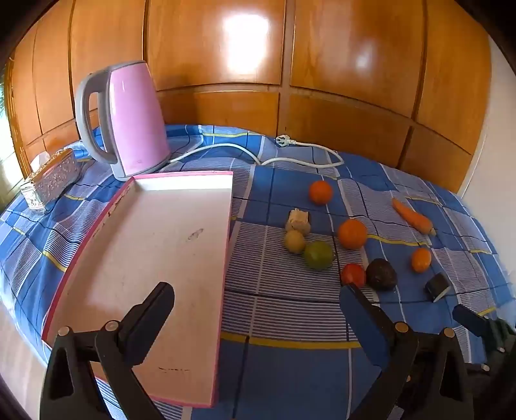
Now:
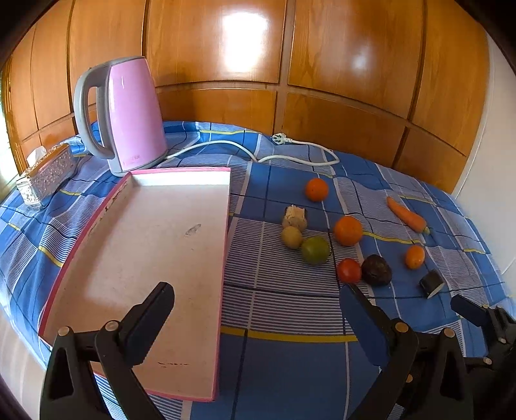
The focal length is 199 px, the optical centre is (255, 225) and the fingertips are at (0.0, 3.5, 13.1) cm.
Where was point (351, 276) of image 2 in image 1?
[355, 281]
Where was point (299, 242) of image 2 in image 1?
[302, 247]
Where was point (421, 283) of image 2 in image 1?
[426, 287]
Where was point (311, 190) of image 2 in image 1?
[315, 193]
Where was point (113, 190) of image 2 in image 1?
[116, 195]
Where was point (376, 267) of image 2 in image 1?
[380, 272]
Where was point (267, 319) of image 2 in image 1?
[269, 325]
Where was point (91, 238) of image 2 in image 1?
[94, 243]
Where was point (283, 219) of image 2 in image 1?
[287, 223]
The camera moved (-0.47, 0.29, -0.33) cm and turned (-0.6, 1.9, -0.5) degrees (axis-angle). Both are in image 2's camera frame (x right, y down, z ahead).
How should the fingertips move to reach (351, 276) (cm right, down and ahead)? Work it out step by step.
In image 1: (355, 281)
Lens distortion: too large to triangulate
Depth ~ 19.4 cm
Right of the camera ~ 10.4 cm
Down from the camera ~ 5.6 cm
From the fingertips = (right, down, depth) - fingertips = (10.4, 5.6, 19.4) - (0.0, 3.5, 13.1) = (10.4, 2.1, 6.3) cm
Between the fingers? no
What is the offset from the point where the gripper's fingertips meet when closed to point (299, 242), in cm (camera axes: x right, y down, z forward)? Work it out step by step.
In image 1: (302, 247)
Lens distortion: small
With the camera's turn undone = (302, 247) rotated by (0.6, -1.9, 0.5) degrees = (295, 245)
Disparity in x = 295 - 299 = -4 px, too small to triangulate
Depth ~ 22.9 cm
Right of the camera = (x - centre x) * depth / focal length = (299 - 255) * 22.9 / 199 = 5.1 cm
Down from the camera = (y - centre y) * depth / focal length = (242 - 225) * 22.9 / 199 = 2.0 cm
From the fingertips = (right, down, depth) - fingertips = (5.1, 2.0, 22.9) - (0.0, 3.5, 13.1) = (5.1, -1.5, 9.8) cm
Between the fingers? no
